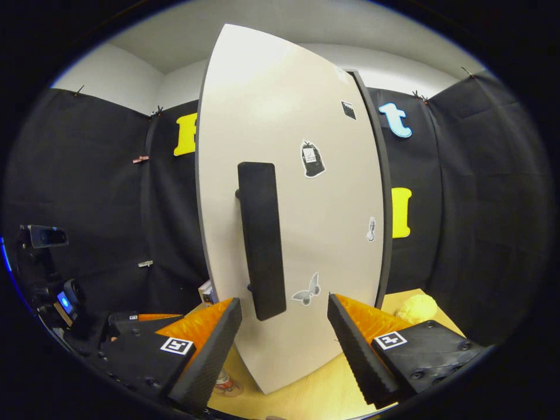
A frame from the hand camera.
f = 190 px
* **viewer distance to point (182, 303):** 96.9 cm.
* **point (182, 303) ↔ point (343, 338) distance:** 127.0 cm.
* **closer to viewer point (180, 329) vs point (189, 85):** Point (180, 329).
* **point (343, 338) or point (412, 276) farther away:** Point (412, 276).
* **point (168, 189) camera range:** 93.4 cm.
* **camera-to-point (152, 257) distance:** 94.9 cm.
